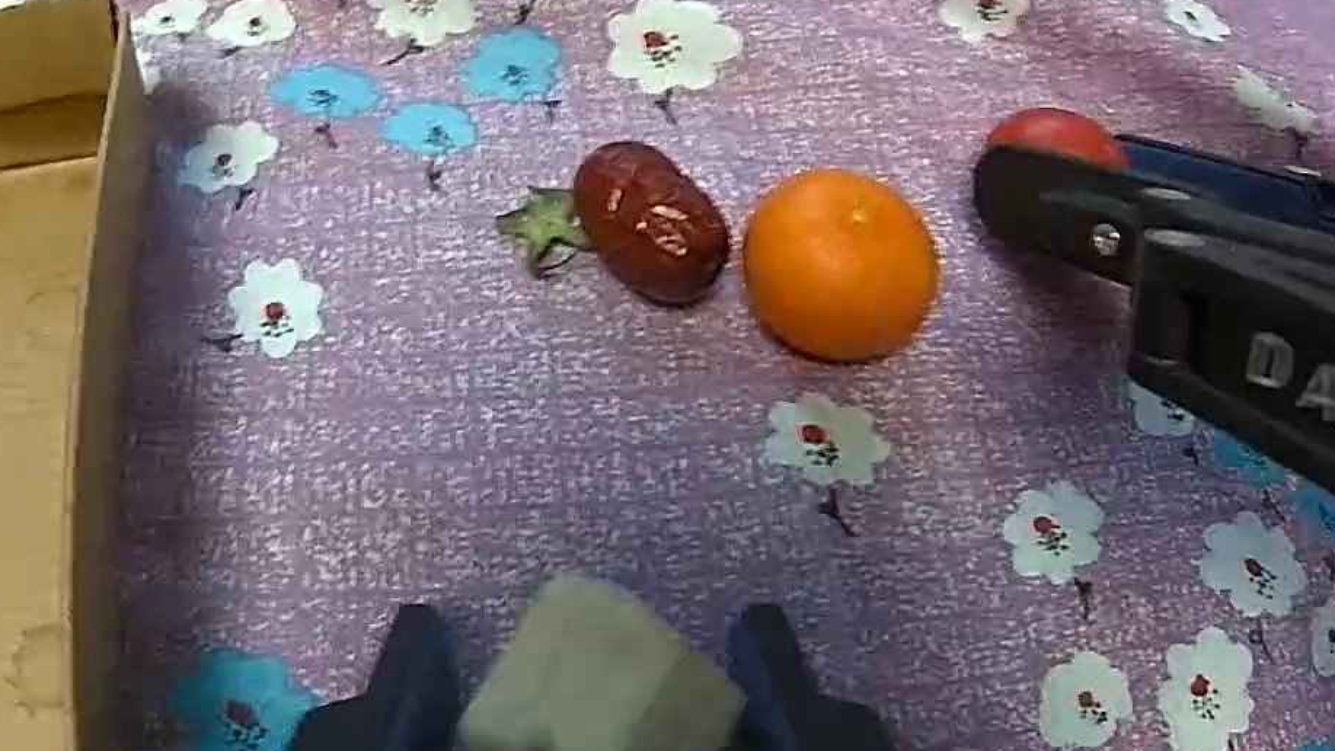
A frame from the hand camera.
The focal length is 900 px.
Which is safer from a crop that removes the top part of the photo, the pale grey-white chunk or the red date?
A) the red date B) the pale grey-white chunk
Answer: B
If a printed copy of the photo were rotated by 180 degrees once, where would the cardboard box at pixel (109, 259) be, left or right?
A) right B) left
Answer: A
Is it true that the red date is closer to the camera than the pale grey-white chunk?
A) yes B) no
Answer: B
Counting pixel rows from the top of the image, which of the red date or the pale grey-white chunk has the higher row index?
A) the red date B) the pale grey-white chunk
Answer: B
